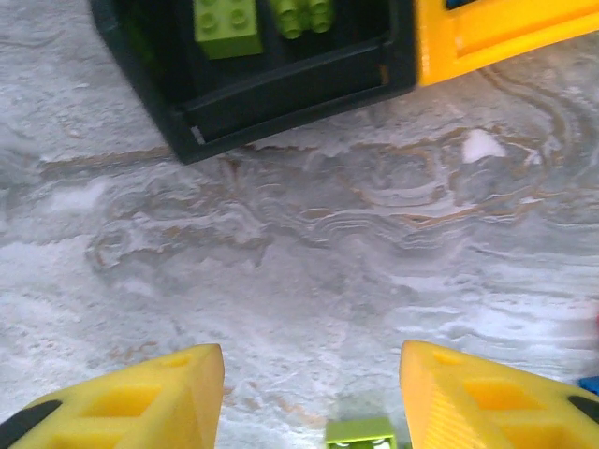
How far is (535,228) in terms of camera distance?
188 millimetres

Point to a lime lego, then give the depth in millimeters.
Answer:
(361, 433), 168 millimeters

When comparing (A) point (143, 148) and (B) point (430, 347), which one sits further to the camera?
(A) point (143, 148)

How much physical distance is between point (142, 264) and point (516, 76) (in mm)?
229

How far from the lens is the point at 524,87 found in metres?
0.195

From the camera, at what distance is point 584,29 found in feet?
0.541

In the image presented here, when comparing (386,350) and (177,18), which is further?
(177,18)

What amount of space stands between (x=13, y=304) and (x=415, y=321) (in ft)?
0.741

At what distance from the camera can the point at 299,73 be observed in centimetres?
16.0

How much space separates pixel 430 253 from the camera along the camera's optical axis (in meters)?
0.191

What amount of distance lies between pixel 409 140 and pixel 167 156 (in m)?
0.136

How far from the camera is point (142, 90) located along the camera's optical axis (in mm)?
151

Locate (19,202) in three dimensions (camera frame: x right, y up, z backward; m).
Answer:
(-0.169, 0.013, -0.216)

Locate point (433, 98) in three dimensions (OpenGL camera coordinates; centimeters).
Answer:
(7.1, 6.9, -19.9)

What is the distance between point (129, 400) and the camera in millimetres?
71

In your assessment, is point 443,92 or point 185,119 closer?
point 185,119

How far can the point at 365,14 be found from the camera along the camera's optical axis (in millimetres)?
189

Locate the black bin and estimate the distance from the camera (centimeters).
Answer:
[281,89], 16.4 centimeters
